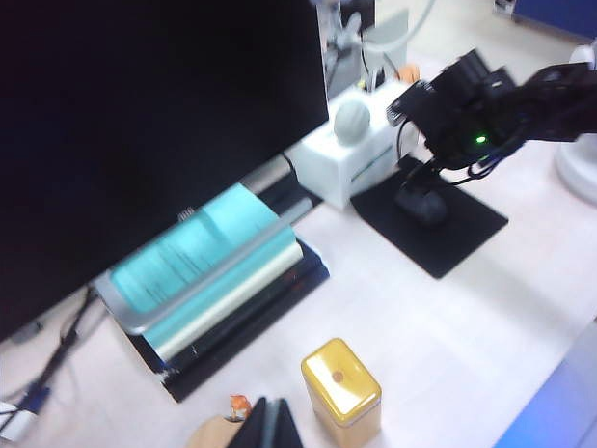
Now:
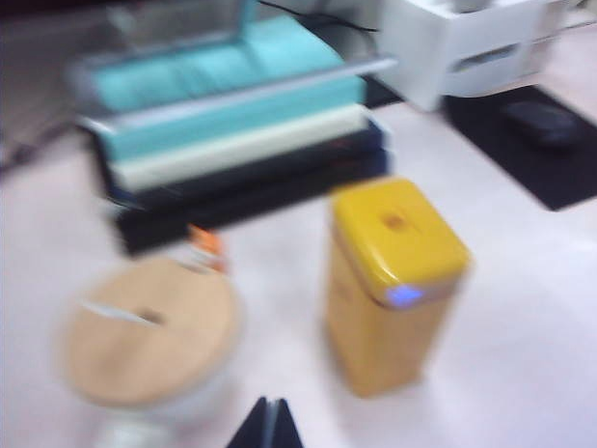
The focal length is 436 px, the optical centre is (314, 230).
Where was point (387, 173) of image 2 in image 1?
[327, 277]
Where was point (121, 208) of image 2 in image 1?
[163, 375]
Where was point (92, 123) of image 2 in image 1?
[133, 330]
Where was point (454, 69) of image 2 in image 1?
[353, 178]
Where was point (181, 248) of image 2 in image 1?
[209, 381]
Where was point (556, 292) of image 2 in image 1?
[445, 343]
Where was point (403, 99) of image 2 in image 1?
[324, 200]
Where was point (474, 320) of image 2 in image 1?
[401, 379]
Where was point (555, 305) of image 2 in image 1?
[445, 354]
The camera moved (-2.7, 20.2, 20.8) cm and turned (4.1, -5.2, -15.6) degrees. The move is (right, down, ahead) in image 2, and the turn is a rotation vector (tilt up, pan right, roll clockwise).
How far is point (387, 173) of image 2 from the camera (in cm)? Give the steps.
In image 1: (327, 277)
Lens distortion: small
Without the rotation = (327, 277) rotated by (-4.1, 5.2, 15.6) degrees = (349, 316)
Parallax in y = 316 - 173 = 143 px
Pixels from centre = 316 - 230 = 86 px
Depth = (focal length * move down - pixels from centre * move ahead) / parallax = (436 * 20.2 - 86 * 20.8) / 143 = (8807.2 - 1788.8) / 143 = 7018.4 / 143 = 49.1 cm
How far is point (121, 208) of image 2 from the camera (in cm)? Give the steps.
In image 1: (163, 375)
Lens distortion: small
Without the rotation = (163, 375) rotated by (-4.1, 5.2, 15.6) degrees = (166, 364)
Parallax in y = 364 - 208 = 156 px
Pixels from centre = 364 - 230 = 134 px
Depth = (focal length * move down - pixels from centre * move ahead) / parallax = (436 * 20.2 - 134 * 20.8) / 156 = (8807.2 - 2787.2) / 156 = 6020 / 156 = 38.6 cm
